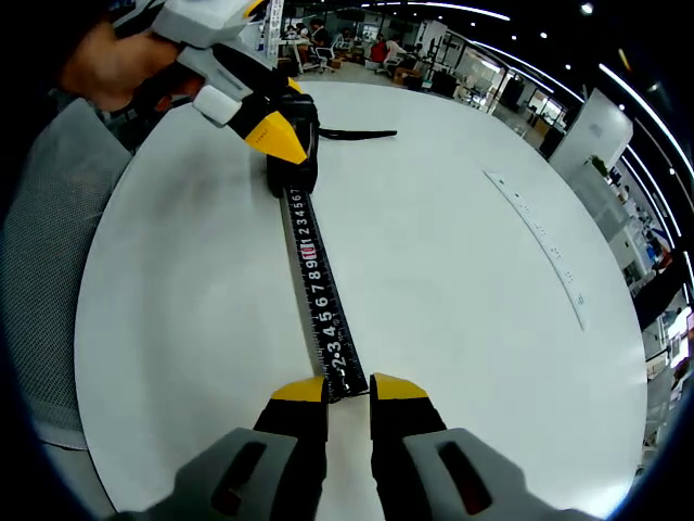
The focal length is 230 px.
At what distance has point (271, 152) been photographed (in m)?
0.15

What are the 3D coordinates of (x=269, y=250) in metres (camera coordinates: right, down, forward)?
(-0.063, -0.015, 0.170)

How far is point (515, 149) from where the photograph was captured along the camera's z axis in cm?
47.0

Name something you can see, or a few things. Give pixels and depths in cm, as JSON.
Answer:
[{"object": "case", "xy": [308, 172], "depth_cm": 18.7}]

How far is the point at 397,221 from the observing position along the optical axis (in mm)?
207

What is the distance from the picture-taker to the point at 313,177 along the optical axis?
19.5 centimetres

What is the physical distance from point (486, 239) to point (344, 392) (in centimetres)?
21.3

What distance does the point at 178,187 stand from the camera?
191 millimetres

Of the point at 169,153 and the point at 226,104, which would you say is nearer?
the point at 226,104

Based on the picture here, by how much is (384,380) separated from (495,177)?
1.232 ft

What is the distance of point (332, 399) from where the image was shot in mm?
114

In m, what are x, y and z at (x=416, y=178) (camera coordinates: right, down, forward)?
(0.079, -0.109, 0.253)

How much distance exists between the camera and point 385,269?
0.18m

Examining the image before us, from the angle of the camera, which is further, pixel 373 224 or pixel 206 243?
pixel 373 224

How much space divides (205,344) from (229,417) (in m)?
0.05

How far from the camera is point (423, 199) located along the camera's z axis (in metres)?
0.23

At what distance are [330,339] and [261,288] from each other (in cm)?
6.2

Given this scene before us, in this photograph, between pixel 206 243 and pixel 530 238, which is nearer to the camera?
pixel 206 243
